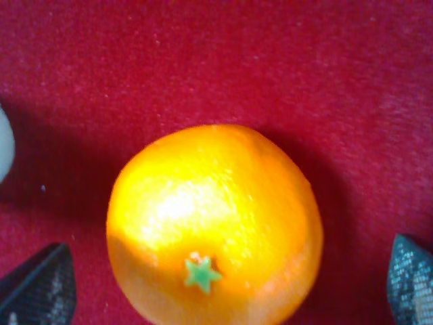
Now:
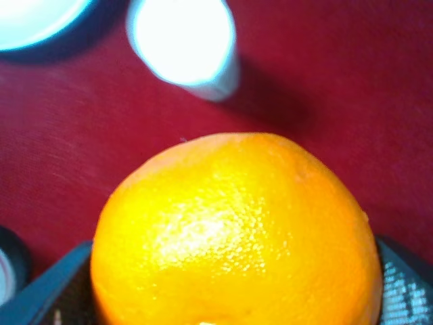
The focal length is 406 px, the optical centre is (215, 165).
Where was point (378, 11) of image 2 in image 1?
out of view
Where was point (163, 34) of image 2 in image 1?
out of view
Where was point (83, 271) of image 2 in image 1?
on the gripper
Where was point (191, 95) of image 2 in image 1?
out of view
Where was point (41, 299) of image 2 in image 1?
on the gripper
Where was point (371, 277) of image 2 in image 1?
moved
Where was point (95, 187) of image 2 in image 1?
out of view
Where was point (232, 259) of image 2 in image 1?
moved
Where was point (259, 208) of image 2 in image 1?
moved
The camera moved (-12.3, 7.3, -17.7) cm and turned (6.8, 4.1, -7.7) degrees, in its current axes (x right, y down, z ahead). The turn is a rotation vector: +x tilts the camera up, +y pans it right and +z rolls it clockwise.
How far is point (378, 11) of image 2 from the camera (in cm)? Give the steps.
Match in image 1: out of view, so can't triangulate
Depth by eye: about 34.2 cm
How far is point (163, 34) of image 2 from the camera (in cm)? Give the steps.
Match in image 1: out of view, so can't triangulate
Depth by eye: about 19.1 cm
